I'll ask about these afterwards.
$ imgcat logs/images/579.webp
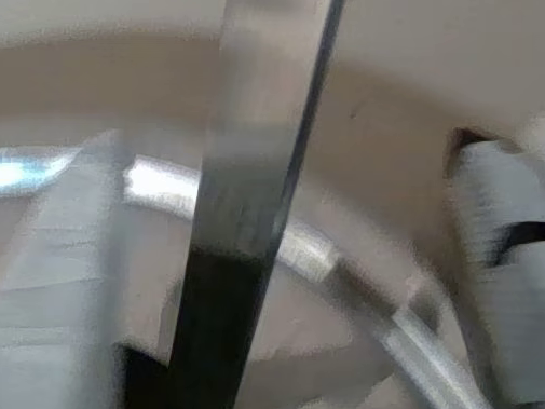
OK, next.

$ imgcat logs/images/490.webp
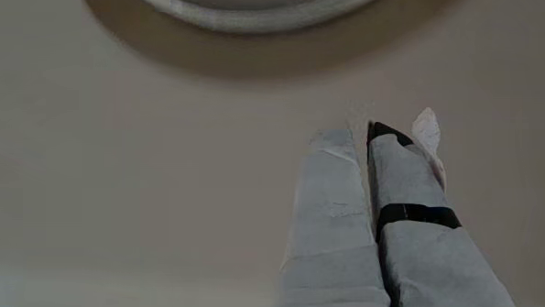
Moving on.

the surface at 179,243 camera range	35 cm
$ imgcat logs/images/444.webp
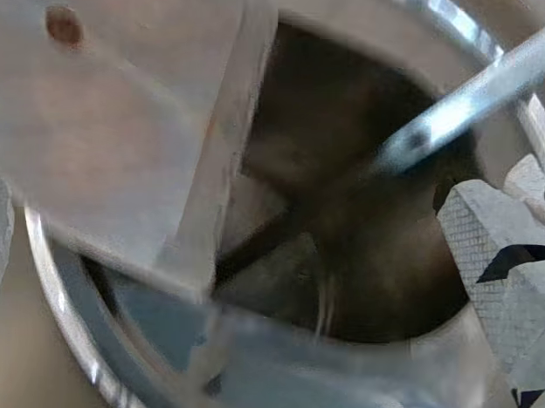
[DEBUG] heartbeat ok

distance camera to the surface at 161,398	18 cm
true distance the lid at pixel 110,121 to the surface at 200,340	8 cm
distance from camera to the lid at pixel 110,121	19 cm
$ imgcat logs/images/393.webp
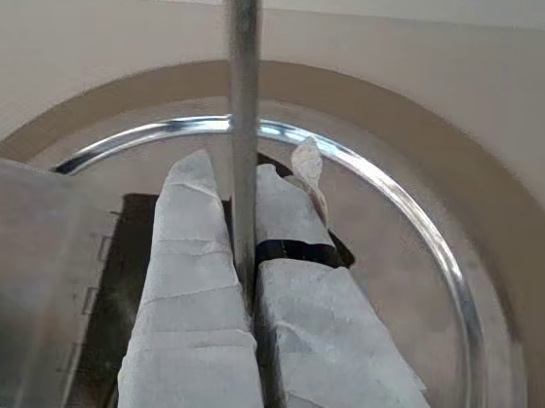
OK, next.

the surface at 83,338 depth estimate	26 cm
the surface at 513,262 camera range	27 cm
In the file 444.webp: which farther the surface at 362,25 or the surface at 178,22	the surface at 362,25
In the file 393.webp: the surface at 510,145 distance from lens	30 cm
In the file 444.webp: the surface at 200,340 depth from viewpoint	20 cm
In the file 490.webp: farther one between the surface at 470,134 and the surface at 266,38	the surface at 266,38
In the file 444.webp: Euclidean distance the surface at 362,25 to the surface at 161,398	19 cm
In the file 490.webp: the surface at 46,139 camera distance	40 cm
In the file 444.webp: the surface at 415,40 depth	28 cm
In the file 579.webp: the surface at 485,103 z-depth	15 cm
